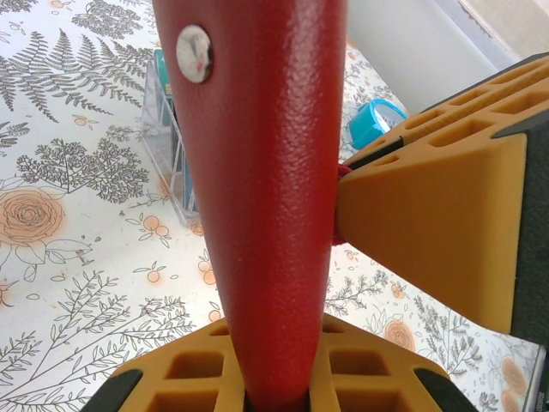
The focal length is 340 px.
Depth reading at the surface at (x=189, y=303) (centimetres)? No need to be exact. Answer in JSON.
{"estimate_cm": 24}

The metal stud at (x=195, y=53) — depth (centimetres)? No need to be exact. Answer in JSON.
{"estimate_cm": 4}

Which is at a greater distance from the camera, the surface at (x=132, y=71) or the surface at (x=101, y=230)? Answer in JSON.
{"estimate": "surface at (x=132, y=71)"}

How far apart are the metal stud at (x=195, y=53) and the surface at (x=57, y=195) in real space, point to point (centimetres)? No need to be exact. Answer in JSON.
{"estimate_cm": 24}

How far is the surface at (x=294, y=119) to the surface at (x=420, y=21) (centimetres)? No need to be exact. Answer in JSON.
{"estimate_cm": 76}

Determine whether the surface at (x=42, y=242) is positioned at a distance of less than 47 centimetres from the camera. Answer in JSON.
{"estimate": true}

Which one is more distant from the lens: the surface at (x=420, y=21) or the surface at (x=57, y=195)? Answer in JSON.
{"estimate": "surface at (x=420, y=21)"}

